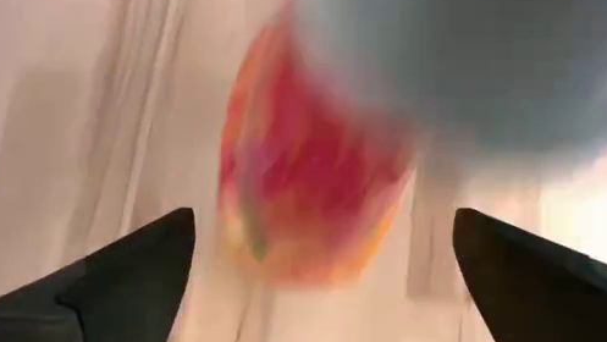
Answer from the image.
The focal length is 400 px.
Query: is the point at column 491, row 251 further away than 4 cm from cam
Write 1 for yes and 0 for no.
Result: 1
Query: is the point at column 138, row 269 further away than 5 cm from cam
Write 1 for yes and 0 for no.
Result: 1
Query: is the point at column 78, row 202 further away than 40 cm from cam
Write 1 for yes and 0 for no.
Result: 0
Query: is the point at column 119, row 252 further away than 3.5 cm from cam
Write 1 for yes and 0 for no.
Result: 1
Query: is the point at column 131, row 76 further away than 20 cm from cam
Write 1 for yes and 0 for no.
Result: 1
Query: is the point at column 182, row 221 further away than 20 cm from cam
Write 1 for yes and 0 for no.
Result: 0
